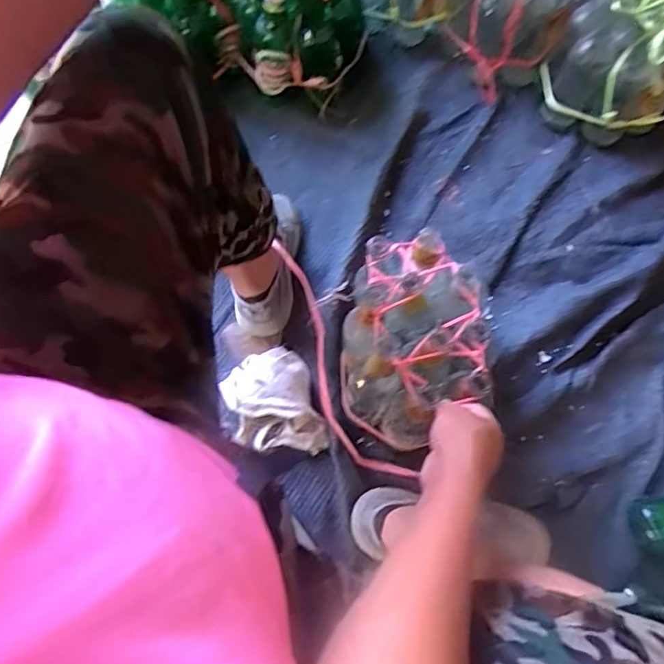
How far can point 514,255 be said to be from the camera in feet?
2.955

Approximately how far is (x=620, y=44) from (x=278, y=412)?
0.802 meters

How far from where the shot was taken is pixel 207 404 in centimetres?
51.4

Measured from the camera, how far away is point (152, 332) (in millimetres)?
463

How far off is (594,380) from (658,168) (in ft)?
1.380

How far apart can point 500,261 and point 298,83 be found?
0.494 meters

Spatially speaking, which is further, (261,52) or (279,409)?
(261,52)

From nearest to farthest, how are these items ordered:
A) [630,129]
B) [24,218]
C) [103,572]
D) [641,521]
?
[103,572] → [24,218] → [641,521] → [630,129]

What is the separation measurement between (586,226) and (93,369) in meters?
0.821

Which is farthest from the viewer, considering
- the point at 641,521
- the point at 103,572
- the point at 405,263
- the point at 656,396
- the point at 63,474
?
the point at 656,396

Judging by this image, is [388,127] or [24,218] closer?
[24,218]

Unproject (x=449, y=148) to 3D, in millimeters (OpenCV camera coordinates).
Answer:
(225, -352, 990)

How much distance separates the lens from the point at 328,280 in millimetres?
905

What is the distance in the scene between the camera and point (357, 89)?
1075 mm

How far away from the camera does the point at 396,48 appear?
1.095 m

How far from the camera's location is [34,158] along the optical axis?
397 mm

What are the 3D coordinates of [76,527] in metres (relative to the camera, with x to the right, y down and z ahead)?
(-0.114, 0.086, 0.251)

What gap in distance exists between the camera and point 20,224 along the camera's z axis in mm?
402

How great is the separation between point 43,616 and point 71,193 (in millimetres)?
298

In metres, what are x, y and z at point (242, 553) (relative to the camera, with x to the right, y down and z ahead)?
(-0.051, 0.125, 0.320)

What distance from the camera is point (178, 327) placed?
0.485 m

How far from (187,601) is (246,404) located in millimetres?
547
